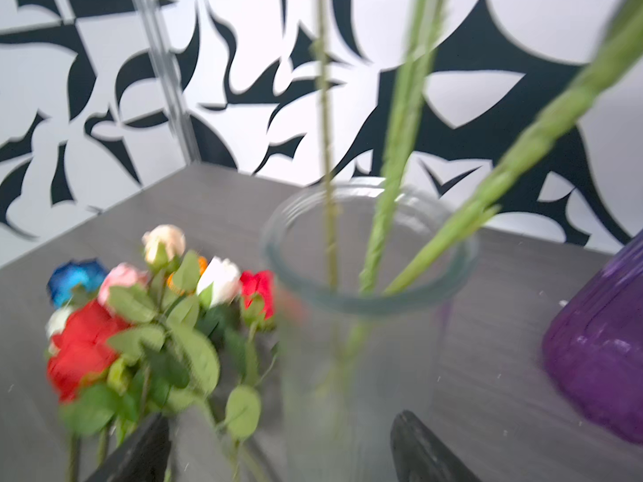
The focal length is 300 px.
the purple-blue vase from gripper fingertips:
243 millimeters
